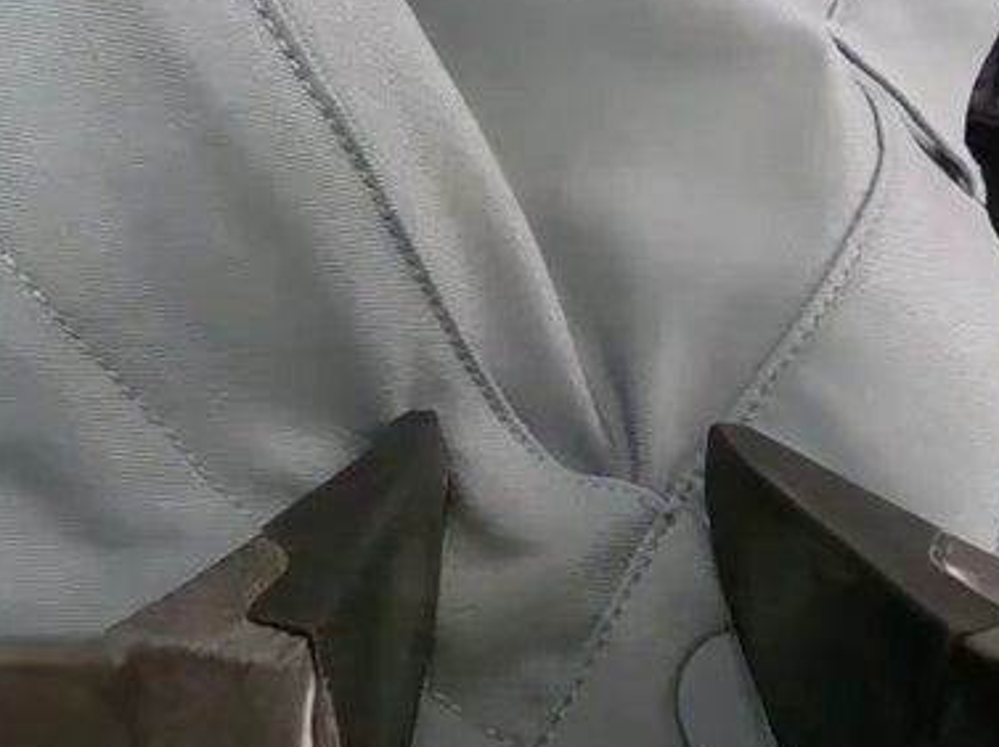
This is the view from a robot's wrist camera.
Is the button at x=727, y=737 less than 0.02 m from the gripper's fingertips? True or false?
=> False
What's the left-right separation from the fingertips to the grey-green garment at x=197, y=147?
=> 0.04 m left, approximately.
